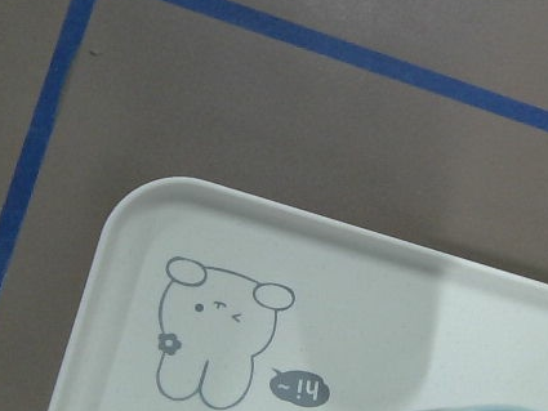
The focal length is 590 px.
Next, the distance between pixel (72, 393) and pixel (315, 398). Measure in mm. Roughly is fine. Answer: 108
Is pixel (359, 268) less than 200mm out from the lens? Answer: No.
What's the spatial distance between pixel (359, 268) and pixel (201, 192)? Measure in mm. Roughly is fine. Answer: 81
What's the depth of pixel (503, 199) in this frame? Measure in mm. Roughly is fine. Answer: 289
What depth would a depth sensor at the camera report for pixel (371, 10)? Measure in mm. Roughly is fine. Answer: 285
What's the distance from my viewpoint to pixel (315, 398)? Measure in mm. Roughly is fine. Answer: 274
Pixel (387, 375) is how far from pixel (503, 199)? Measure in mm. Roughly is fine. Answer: 103
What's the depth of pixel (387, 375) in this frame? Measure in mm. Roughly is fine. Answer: 278
